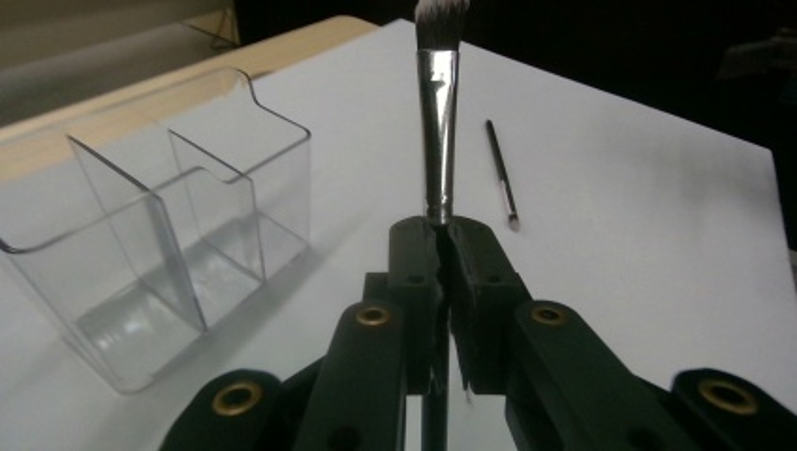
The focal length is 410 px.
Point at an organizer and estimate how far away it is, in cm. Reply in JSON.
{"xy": [156, 188], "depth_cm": 14.5}
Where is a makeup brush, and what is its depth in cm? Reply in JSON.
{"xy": [438, 155], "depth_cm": 9.2}
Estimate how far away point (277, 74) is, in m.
0.428
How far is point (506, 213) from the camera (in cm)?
32.2
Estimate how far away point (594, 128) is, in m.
0.446
